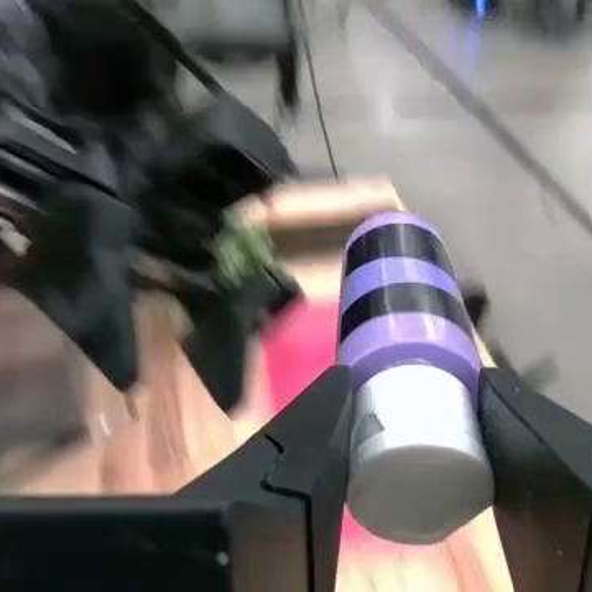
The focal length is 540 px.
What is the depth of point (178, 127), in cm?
27.5
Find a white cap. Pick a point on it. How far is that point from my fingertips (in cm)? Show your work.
Where the fingertips would meet: pixel (418, 390), depth ≈ 10.9 cm
White cap: pixel (421, 476), depth ≈ 8.8 cm
Forward = object depth - fingertip depth = 8.8 - 10.9 = -2.1 cm
Right of the fingertips ≈ -0.1 cm
Down from the fingertips ≈ 1.1 cm
Distance = √(forward² + right² + down²) = √((-2.1)² + (-0.1)² + 1.1²) = 2.4 cm
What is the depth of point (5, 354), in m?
0.605
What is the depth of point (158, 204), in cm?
26.1
